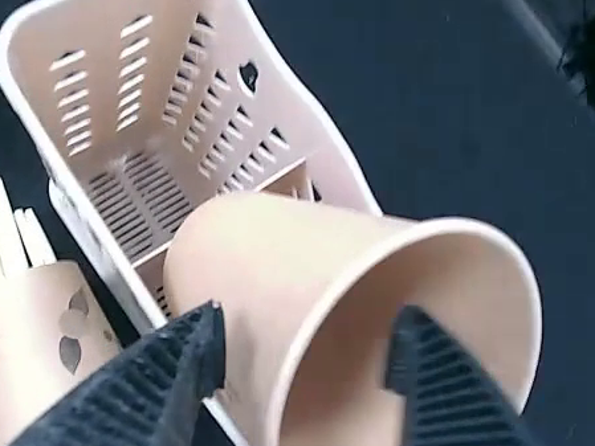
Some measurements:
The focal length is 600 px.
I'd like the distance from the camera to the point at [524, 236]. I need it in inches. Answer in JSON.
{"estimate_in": 14.9}
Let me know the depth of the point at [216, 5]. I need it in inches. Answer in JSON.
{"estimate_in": 8.1}
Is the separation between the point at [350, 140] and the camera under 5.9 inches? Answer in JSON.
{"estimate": false}
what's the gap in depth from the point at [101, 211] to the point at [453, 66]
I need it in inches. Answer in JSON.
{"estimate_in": 2.9}
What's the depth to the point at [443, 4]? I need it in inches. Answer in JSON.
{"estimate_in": 15.1}
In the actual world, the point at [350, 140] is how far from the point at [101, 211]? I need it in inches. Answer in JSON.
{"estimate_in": 5.8}
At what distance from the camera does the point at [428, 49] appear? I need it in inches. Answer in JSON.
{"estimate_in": 14.8}
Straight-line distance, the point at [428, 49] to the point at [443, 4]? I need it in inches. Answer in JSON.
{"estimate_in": 1.3}
